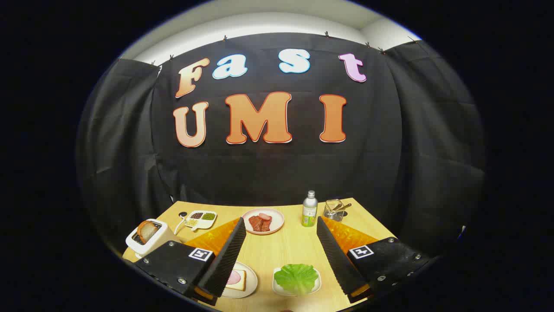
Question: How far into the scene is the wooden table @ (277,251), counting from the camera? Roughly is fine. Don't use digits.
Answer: four hundred thirty-two millimetres

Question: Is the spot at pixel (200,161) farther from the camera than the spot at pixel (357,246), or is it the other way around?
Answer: the spot at pixel (200,161)

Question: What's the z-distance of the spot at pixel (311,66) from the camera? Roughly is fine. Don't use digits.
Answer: six hundred forty millimetres

